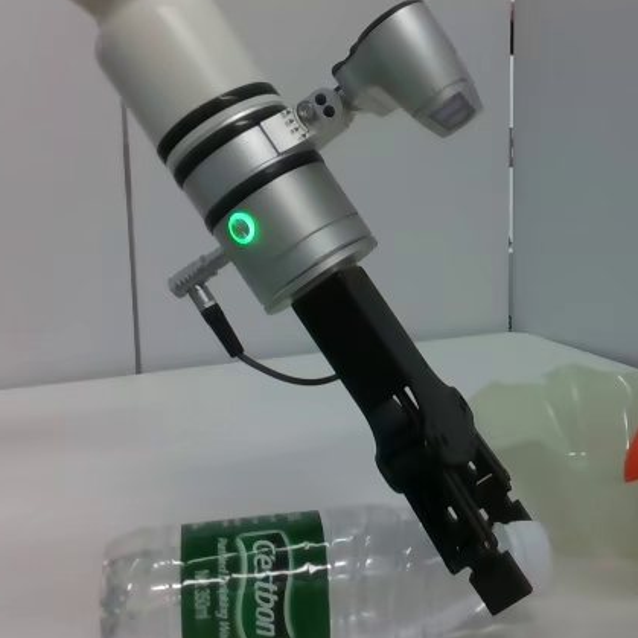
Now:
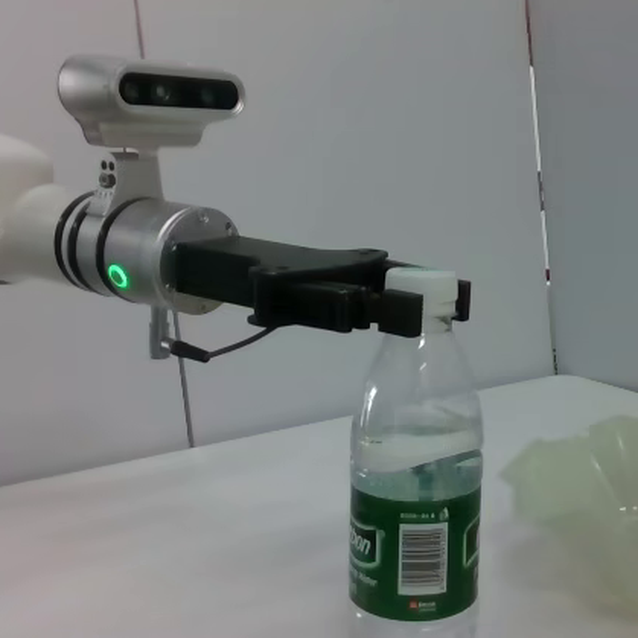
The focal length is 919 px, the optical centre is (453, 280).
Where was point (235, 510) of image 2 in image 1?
[183, 433]
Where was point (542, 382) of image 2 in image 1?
[497, 338]
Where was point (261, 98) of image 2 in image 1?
[236, 23]
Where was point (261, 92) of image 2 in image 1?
[237, 17]
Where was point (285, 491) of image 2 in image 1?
[235, 419]
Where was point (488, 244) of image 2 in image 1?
[454, 196]
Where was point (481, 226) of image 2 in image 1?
[449, 177]
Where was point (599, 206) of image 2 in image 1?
[568, 166]
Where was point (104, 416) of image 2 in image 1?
[51, 333]
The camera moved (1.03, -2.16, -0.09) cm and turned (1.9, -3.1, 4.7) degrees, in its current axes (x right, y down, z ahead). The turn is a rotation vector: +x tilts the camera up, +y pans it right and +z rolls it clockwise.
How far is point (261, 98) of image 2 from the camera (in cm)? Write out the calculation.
Match in image 1: (236, 23)
Lens distortion: small
Without the rotation = (236, 23) rotated by (-1.9, 3.1, -4.7) degrees = (271, 75)
Parallax in y = 75 − 98 = -23 px
Pixels from centre = 75 − 280 = -205 px
Depth = (focal length × move down − pixels from centre × move ahead) / parallax = (919 × (-2.16) − (-205) × (-0.09)) / (-23) = (-1985.04 − 18.45) / (-23) = -2003.49 / (-23) = 87.1 cm
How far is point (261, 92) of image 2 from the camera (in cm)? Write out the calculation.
Match in image 1: (237, 17)
Lens distortion: small
Without the rotation = (237, 17) rotated by (-1.9, 3.1, -4.7) degrees = (271, 69)
Parallax in y = 69 − 92 = -23 px
Pixels from centre = 69 − 280 = -211 px
Depth = (focal length × move down − pixels from centre × move ahead) / parallax = (919 × (-2.16) − (-211) × (-0.09)) / (-23) = (-1985.04 − 18.99) / (-23) = -2004.03 / (-23) = 87.1 cm
